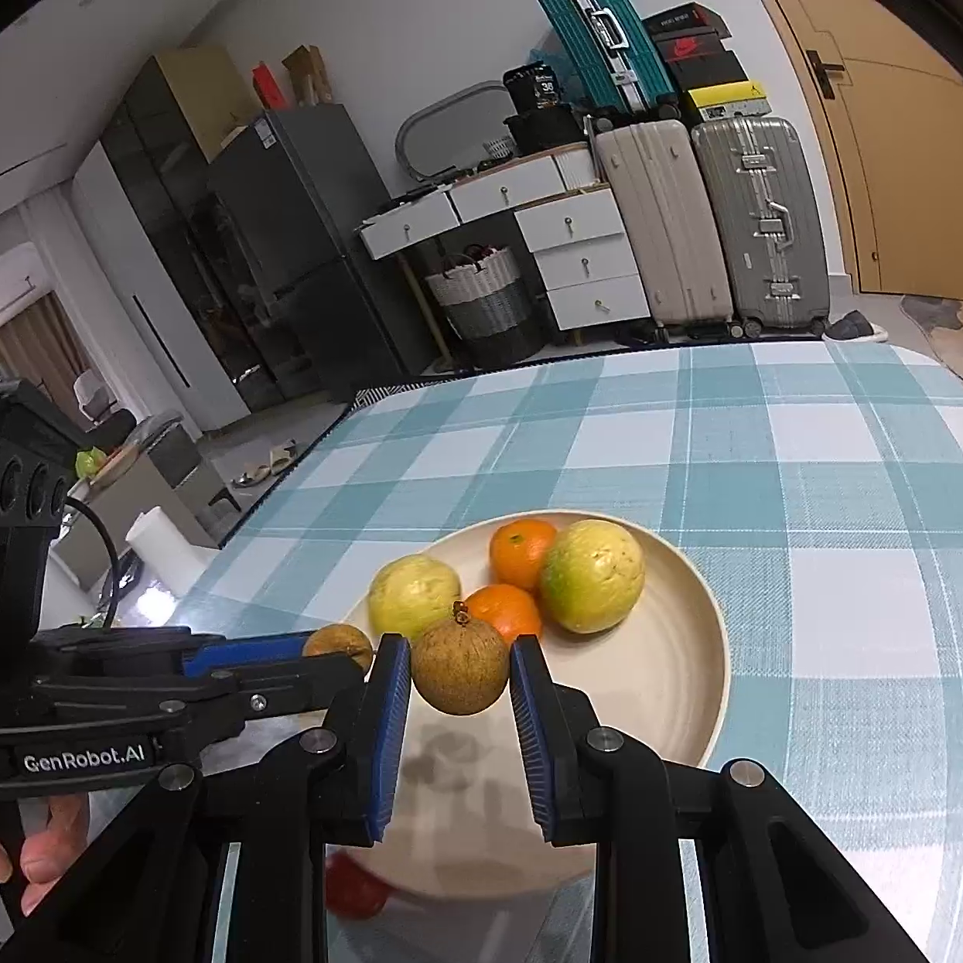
If the robot must leave behind whichever item appears nearer the top of the photo, which of the small brown fruit at (459, 661) or the red tomato at (356, 895) does it take? -> The red tomato.
To crop the small brown fruit at (459, 661) out of the photo while keeping the red tomato at (356, 895), which edge should you trim from: bottom or top? -> Top.
